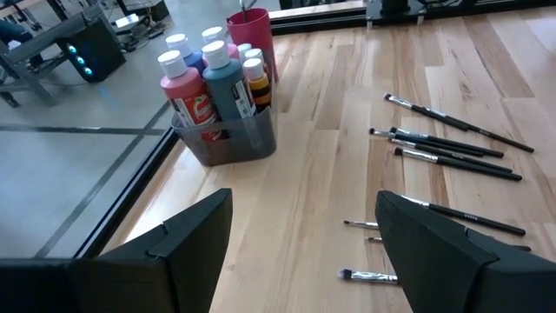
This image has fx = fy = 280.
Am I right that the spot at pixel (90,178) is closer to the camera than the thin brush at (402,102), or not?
no
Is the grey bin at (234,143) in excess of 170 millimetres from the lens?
yes
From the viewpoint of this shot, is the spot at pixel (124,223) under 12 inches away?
no
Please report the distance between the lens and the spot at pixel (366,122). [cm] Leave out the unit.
42.7
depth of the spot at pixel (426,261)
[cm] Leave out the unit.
7.6
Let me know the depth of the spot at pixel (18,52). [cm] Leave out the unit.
260.7
